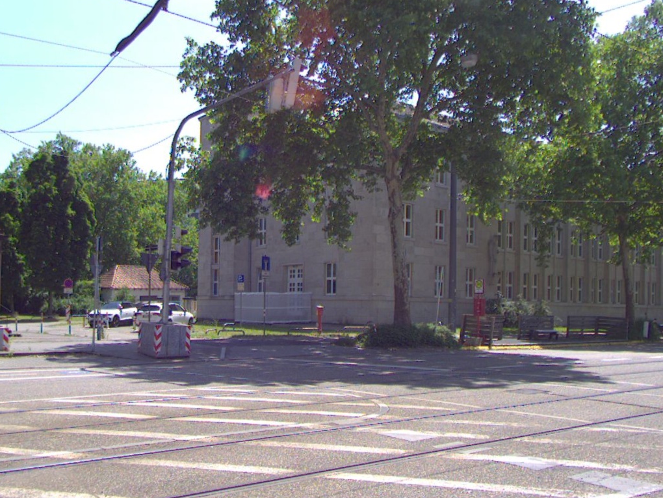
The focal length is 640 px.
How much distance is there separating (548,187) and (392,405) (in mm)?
32646

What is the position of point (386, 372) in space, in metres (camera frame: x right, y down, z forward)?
(1.15, 2.57, 14.15)

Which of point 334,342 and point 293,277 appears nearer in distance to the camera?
point 334,342

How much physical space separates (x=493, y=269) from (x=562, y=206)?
7.23m

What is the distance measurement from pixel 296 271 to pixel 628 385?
31.8 metres

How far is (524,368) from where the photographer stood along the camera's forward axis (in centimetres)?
1564

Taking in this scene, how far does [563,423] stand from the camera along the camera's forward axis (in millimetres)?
8451

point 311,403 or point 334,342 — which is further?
point 334,342

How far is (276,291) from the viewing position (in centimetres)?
4054

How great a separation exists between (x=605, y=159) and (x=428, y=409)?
2817cm

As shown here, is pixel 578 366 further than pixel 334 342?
No

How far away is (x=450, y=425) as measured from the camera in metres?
8.10

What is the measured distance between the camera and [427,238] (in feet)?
139

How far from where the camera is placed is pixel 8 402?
8401mm

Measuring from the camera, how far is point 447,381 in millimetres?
12702

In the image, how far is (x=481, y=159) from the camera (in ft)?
87.4

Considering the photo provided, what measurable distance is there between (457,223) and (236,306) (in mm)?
15690

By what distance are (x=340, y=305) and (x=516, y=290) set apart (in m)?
15.7

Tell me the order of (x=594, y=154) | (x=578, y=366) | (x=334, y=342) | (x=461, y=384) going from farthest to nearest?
(x=594, y=154) > (x=334, y=342) > (x=578, y=366) > (x=461, y=384)

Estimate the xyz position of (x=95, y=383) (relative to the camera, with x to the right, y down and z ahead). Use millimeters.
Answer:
(-4265, 2313, 10960)

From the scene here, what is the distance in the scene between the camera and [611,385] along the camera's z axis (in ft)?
42.3

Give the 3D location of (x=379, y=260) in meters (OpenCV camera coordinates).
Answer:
(2.72, 0.72, 39.29)

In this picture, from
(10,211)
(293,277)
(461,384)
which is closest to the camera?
(461,384)
